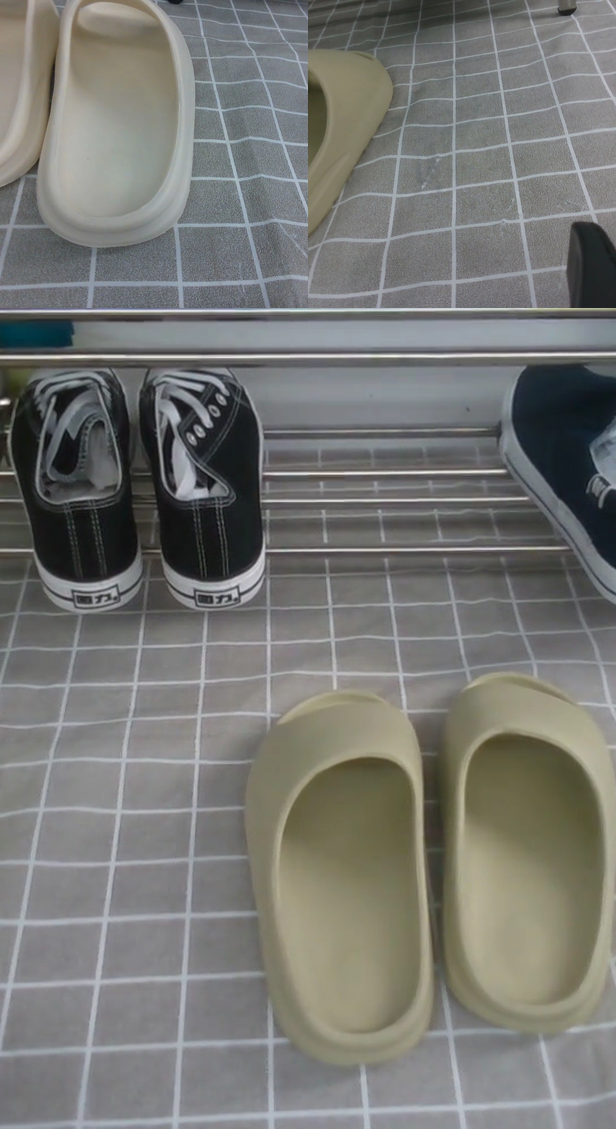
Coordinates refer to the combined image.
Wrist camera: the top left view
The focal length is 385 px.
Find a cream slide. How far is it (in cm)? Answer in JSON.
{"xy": [120, 128], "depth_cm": 26.9}
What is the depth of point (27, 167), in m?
0.247
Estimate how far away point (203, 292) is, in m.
0.215
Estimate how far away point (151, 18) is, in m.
0.277
